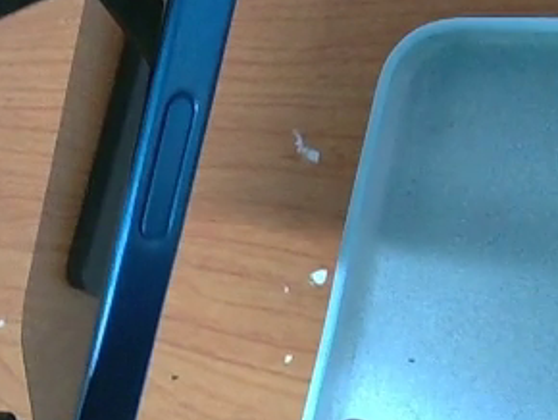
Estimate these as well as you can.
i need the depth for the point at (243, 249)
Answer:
It's roughly 0.196 m from the lens.
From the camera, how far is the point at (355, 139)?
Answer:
It's about 0.181 m away.
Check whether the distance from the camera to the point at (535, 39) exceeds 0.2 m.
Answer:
no
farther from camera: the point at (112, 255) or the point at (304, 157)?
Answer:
That's the point at (304, 157).
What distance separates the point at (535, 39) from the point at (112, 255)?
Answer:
Straight line: 0.101 m.
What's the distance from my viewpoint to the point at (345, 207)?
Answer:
Somewhere near 0.181 m.
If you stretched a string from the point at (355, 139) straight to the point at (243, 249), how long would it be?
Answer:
The distance is about 0.040 m.
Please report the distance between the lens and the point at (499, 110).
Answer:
Its depth is about 0.160 m.
